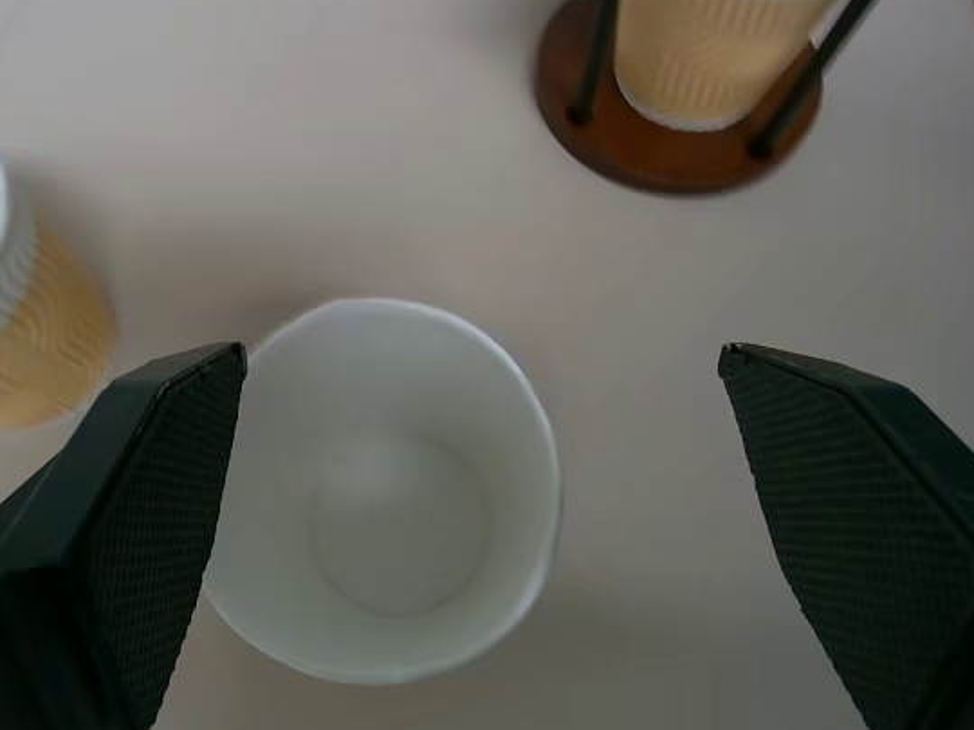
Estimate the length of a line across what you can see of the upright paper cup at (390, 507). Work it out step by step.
Real size: about 7.1 cm
Endpoints: (356, 683), (431, 306)
Size in pixels = sqrt((431 - 356)^2 + (683 - 306)^2) = 384 px
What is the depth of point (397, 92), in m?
0.280
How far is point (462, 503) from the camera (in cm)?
21.6
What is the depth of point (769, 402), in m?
0.091
